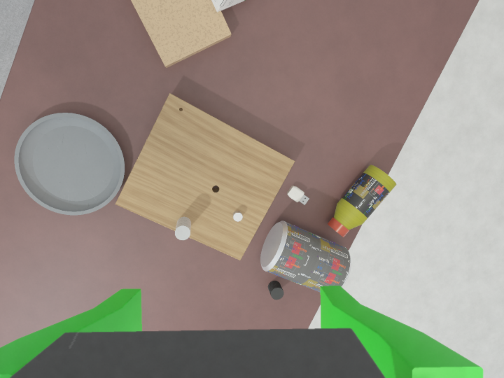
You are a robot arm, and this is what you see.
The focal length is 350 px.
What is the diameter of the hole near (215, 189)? 1.0 cm.
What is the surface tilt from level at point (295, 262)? 1°.
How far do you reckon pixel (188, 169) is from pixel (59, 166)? 16.8 cm.
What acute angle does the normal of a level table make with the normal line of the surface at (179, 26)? 0°.
